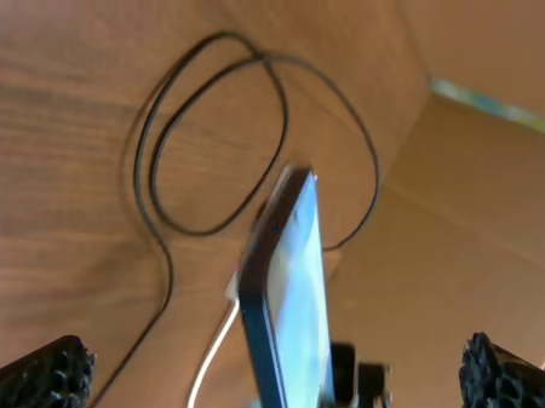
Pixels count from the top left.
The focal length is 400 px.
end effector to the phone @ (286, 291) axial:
1.6 centimeters
